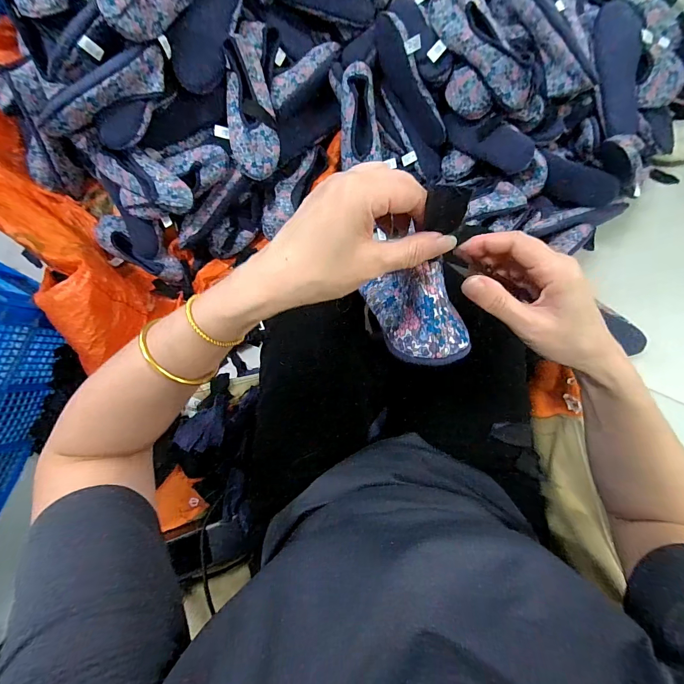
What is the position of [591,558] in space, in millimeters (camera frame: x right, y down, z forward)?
(282, 244, 384)

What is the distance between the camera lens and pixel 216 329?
214 mm

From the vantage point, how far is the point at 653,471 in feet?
0.942

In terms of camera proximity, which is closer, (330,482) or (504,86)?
(330,482)

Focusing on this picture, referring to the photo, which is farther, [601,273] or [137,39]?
[601,273]

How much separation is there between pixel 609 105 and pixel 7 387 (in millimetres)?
1417

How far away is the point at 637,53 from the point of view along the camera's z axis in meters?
0.705

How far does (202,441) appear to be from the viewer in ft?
1.514

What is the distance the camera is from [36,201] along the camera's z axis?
0.843m

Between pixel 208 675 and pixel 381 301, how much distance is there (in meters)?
0.268

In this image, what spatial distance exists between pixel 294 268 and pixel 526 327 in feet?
0.565

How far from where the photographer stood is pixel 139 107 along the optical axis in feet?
2.106

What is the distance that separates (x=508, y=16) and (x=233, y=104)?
606mm

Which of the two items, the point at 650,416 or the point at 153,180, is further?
the point at 153,180

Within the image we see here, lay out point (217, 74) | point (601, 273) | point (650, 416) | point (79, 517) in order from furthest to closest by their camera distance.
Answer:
1. point (601, 273)
2. point (217, 74)
3. point (650, 416)
4. point (79, 517)

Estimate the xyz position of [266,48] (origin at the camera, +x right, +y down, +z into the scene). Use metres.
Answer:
(-0.157, -0.611, 0.708)

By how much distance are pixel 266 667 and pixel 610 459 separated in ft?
1.054

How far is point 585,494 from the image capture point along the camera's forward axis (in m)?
0.414

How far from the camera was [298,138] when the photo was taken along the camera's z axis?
0.790m

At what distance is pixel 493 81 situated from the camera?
639mm

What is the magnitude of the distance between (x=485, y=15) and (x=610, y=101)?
325mm

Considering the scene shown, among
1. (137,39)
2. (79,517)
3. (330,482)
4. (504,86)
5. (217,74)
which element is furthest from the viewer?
(217,74)

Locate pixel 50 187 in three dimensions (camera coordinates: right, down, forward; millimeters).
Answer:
(-722, -383, 842)
